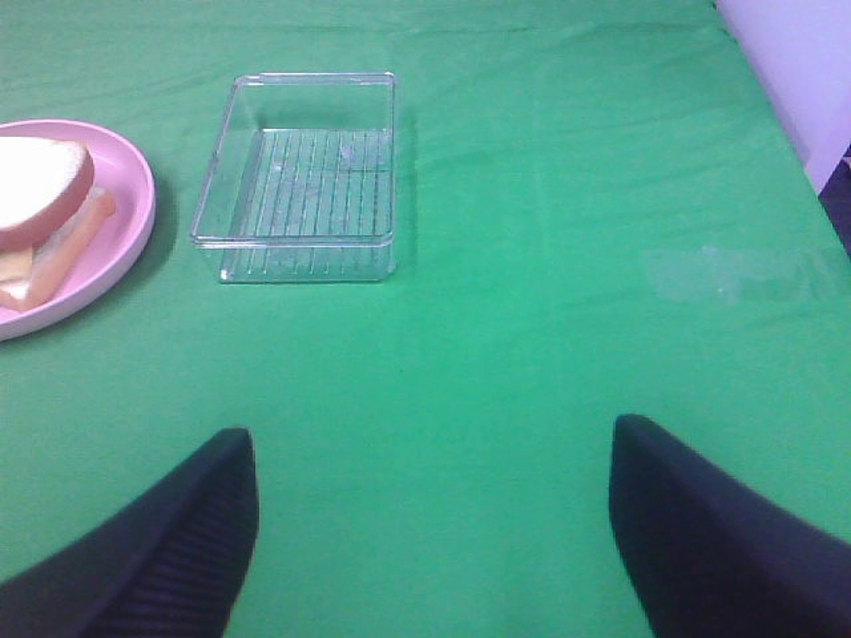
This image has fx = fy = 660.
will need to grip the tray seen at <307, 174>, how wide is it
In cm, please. 14.3 cm
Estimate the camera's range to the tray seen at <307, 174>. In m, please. 0.539 m
